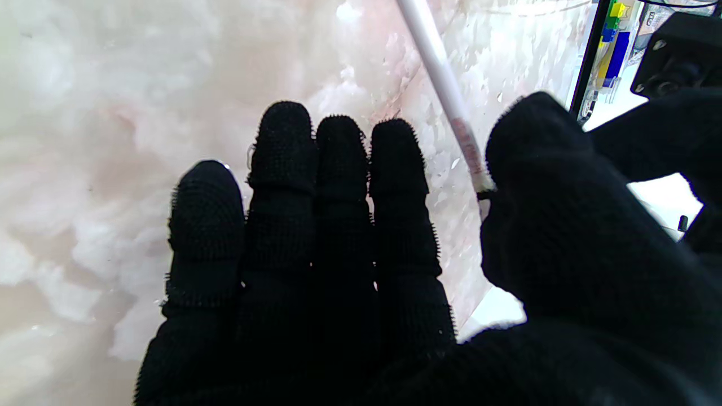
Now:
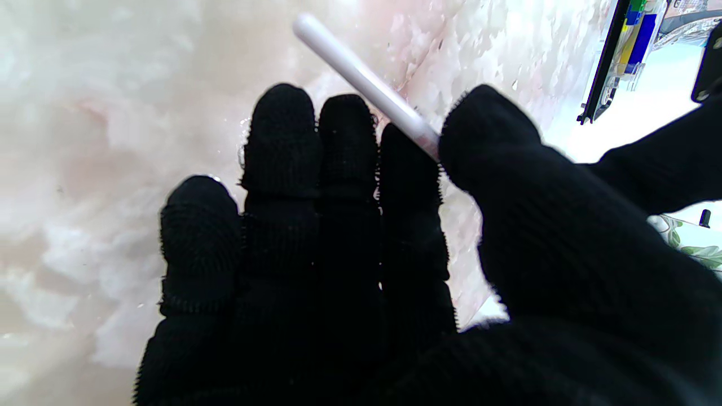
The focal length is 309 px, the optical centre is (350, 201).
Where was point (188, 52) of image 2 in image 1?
[208, 65]
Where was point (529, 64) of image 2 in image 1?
[513, 78]
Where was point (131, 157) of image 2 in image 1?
[154, 160]
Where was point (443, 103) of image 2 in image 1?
[434, 114]
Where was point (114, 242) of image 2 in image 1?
[136, 239]
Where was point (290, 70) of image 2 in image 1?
[297, 82]
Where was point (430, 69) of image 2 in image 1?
[421, 82]
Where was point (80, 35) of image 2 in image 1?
[116, 49]
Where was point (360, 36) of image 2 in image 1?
[359, 52]
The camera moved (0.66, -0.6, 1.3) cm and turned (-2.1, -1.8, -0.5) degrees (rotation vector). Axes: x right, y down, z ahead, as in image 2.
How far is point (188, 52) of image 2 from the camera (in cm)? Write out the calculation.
Match in image 1: (208, 65)
Lens distortion: small
Corrected for the turn = (208, 65) rotated by (2.1, 1.8, 0.5) degrees = (219, 52)
Shift in x = 219 - 188 = 31 px
Pixels from centre = 219 - 350 = -131 px
Depth = (focal length * move right - pixels from centre * move ahead) / shift = (309 * 0.66 - (-131) * 1.3) / 31 = (203.94 - (-170.3)) / 31 = 374.24 / 31 = 12.1 cm
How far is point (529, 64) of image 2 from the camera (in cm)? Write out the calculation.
Match in image 1: (513, 78)
Lens distortion: small
Corrected for the turn = (513, 78) rotated by (2.1, 1.8, 0.5) degrees = (529, 64)
Shift in x = 529 - 529 = 0 px, too small to triangulate
Depth by eye ≈ 36.8 cm
